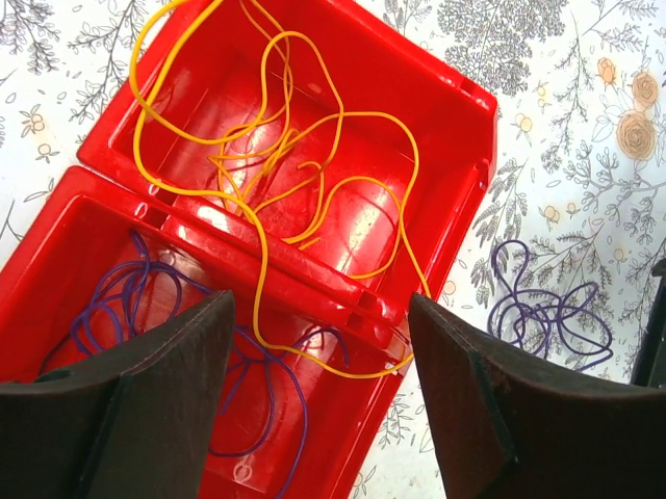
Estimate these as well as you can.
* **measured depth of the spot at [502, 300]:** 27.5 cm
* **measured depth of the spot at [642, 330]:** 30.9 cm
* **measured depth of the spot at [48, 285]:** 15.2 cm
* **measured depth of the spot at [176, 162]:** 22.6 cm
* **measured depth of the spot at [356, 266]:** 25.1 cm
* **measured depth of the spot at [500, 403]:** 7.3 cm
